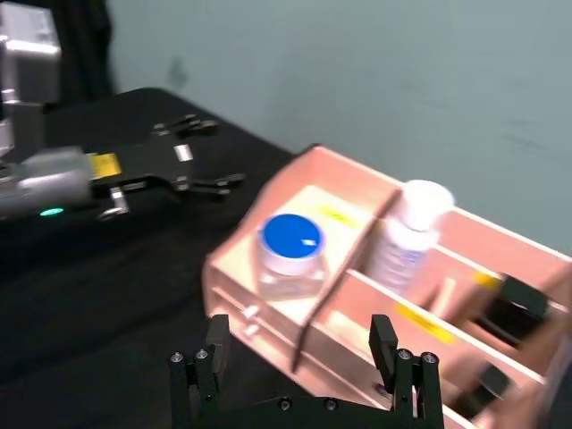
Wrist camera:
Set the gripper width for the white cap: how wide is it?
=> The white cap: about 3.6 centimeters.
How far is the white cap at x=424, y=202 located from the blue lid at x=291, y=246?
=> About 10.5 centimeters apart.
